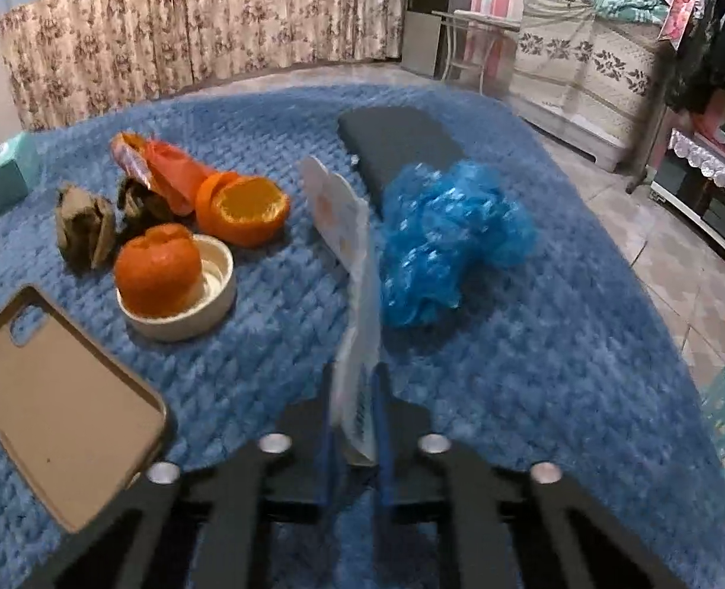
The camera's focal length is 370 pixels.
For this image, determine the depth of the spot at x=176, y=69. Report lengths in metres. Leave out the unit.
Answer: 1.749
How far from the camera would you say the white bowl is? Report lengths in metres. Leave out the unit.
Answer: 0.151
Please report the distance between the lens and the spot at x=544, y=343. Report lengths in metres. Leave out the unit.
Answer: 0.166
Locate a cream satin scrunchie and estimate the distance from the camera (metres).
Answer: no cream satin scrunchie visible
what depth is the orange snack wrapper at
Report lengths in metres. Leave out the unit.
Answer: 0.183
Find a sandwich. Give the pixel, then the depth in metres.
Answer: sandwich not found
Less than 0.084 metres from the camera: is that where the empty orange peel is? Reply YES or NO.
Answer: NO
